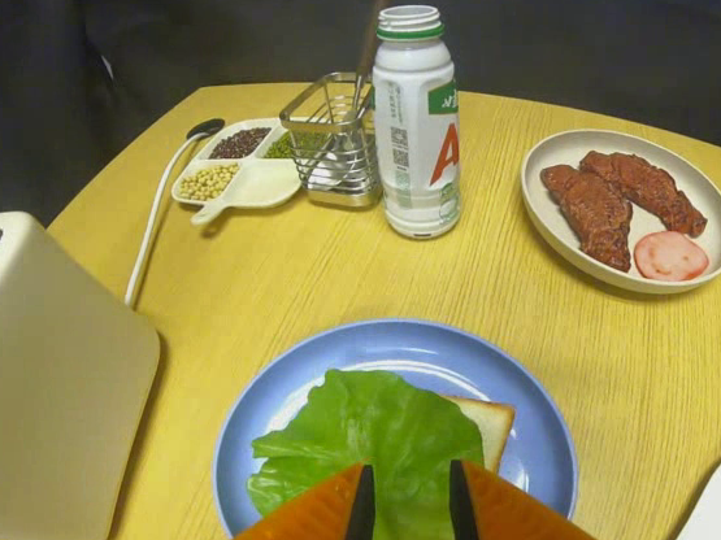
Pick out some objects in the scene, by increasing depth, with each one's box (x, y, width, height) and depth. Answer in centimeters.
1. blue plate: [213, 319, 365, 217], 22.0 cm
2. white bottle: [372, 5, 89, 234], 22.6 cm
3. bread slice: [444, 396, 72, 78], 22.9 cm
4. metal wire basket: [279, 73, 102, 133], 30.0 cm
5. tomato slice: [634, 231, 75, 51], 30.8 cm
6. brown meat patty: [540, 165, 91, 108], 32.3 cm
7. brown meat patty: [581, 151, 126, 85], 35.1 cm
8. white divided dish: [171, 118, 129, 107], 39.5 cm

